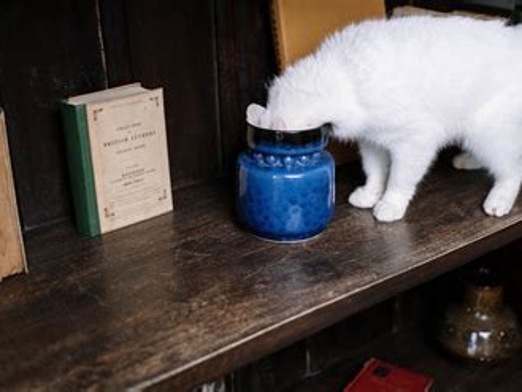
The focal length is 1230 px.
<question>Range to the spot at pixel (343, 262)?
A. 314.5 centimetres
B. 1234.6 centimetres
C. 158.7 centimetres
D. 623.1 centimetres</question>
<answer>C</answer>
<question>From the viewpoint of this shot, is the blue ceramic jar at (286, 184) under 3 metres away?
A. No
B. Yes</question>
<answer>B</answer>
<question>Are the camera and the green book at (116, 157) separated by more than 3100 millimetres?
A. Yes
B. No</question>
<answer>B</answer>
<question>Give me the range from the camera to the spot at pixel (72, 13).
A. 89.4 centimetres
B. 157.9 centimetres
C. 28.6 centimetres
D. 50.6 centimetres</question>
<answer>B</answer>
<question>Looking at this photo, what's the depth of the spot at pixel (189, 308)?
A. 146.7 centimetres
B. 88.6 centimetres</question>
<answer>A</answer>
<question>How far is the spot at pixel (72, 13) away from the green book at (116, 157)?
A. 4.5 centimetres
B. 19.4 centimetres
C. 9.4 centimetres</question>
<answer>B</answer>
